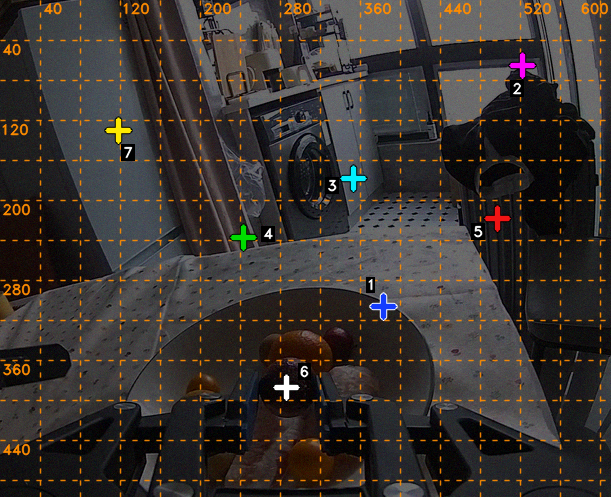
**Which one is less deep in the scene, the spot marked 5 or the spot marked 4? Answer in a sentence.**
The spot marked 5 is closer.

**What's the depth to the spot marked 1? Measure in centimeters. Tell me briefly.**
27.1 cm or so.

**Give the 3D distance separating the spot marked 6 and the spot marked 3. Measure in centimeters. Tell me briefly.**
Just about 229.5 cm.

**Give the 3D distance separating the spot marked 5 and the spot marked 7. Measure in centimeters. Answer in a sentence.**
That's roughly 115.1 cm.

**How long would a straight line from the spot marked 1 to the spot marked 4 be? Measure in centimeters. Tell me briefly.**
Looks like 120.3 cm.

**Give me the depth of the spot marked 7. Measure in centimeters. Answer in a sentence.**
That's 106.0 cm.

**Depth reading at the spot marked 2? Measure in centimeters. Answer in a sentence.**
I'd estimate 202.0 cm.

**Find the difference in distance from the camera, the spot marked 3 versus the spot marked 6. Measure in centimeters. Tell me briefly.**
Close to 222.7 cm.

